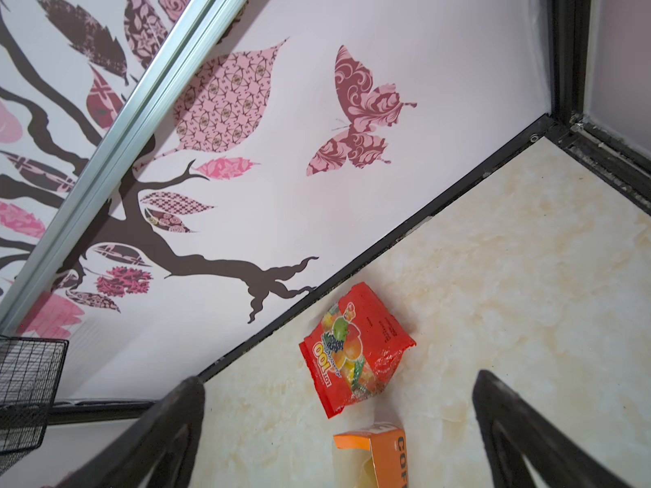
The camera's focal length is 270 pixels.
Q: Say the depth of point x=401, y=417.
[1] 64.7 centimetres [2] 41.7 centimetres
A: 2
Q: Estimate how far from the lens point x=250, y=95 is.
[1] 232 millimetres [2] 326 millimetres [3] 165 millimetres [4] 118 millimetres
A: 2
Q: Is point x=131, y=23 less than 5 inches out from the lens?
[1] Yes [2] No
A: 2
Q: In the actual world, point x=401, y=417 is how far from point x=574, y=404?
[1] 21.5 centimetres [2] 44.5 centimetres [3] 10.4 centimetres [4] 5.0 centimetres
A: 1
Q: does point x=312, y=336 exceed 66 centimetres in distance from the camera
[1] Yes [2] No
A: 2
